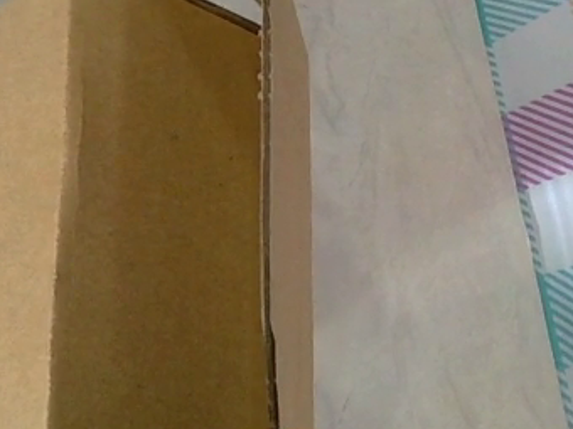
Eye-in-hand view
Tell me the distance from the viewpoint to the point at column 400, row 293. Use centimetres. It's 45.9 cm away.
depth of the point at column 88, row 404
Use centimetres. 9.6 cm, roughly.
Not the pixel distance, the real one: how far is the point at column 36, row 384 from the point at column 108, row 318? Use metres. Roughly 0.014 m.
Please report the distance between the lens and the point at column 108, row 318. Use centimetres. Depth: 10.0 cm.
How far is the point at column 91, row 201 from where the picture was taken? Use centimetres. 10.2 cm, roughly.
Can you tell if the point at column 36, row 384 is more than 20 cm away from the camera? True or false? false
